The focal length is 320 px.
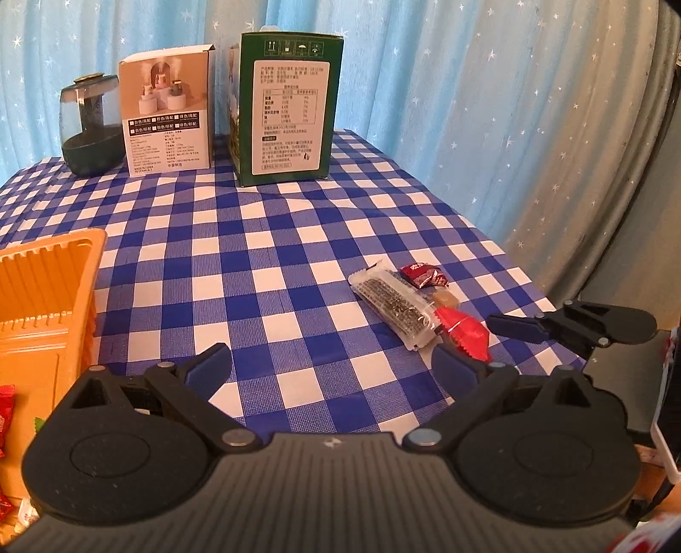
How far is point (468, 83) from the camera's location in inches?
24.30

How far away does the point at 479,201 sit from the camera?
829 mm

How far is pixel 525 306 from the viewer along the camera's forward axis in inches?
11.62

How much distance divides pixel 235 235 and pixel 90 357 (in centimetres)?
18.9

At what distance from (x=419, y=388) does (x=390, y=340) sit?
4.7 cm

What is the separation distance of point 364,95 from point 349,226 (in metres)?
0.44

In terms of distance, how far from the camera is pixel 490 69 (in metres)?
0.58

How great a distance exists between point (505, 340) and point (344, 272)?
0.17m

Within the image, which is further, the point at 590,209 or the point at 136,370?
the point at 590,209

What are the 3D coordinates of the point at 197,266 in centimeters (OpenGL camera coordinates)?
(-12.6, 0.2, -28.0)

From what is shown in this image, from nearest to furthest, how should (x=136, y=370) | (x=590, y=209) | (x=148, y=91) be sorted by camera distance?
1. (x=136, y=370)
2. (x=148, y=91)
3. (x=590, y=209)

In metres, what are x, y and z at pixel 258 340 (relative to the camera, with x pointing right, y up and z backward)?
(-0.056, -0.054, -0.233)

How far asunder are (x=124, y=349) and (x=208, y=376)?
5.96 inches

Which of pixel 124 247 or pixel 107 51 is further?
pixel 107 51

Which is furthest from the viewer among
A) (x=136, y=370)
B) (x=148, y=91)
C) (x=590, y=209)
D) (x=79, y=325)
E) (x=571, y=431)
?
(x=590, y=209)

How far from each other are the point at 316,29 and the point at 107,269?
0.58 metres

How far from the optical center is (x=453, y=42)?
21.60 inches

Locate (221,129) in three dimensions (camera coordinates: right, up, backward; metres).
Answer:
(-0.205, 0.259, -0.527)

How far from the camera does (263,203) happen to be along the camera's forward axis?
365 millimetres

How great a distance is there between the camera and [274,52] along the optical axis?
0.30 meters

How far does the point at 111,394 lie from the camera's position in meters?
0.07

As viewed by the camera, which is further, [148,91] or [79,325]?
[148,91]

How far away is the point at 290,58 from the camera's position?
0.31m
